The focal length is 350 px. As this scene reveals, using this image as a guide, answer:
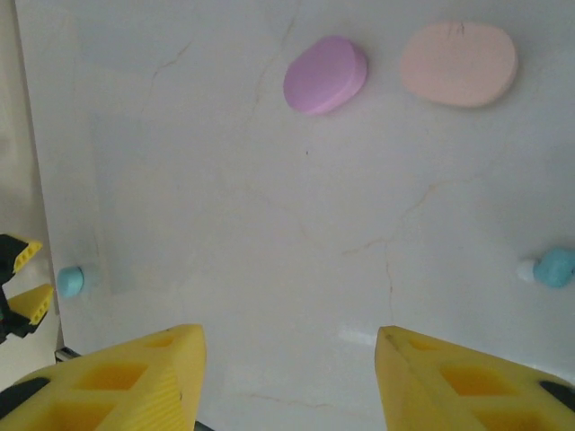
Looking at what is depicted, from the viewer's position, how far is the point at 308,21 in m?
0.261

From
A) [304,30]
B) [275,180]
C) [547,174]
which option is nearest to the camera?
[547,174]

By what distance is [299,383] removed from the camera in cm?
30.9

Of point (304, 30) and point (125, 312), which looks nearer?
point (304, 30)

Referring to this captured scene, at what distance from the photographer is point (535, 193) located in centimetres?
18.9

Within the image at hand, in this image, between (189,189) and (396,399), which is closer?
(396,399)

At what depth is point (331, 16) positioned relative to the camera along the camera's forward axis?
25.0cm

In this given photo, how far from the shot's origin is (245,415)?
361mm

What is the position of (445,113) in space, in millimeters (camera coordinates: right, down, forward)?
(97, -61, 212)

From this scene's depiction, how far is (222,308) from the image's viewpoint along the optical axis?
1.191ft

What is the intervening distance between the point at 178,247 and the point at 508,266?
31.8 centimetres

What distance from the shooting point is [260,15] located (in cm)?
28.8

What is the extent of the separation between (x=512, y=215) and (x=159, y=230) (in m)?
0.355

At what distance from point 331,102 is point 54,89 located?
1.741ft

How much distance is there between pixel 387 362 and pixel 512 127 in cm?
16.9

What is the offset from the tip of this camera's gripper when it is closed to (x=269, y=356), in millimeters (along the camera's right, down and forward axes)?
(-15, 100, 235)

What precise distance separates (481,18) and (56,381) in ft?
0.801

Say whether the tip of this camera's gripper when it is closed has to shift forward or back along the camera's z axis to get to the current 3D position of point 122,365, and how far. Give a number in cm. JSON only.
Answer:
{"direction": "back", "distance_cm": 2.3}

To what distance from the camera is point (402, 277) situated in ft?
0.787

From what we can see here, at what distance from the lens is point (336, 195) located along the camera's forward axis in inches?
10.42

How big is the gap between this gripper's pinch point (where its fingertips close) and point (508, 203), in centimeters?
16.6

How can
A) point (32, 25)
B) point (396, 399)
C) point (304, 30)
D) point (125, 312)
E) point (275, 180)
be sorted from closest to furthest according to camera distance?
1. point (396, 399)
2. point (304, 30)
3. point (275, 180)
4. point (125, 312)
5. point (32, 25)

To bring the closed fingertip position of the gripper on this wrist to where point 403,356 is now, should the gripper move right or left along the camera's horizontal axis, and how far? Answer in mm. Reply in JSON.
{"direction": "right", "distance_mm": 23}

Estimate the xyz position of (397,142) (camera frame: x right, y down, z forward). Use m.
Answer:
(0.074, -0.047, 0.231)

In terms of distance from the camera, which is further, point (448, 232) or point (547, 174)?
point (448, 232)

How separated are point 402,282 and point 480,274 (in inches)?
1.92

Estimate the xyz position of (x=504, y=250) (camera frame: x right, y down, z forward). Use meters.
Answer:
(0.126, 0.021, 0.201)
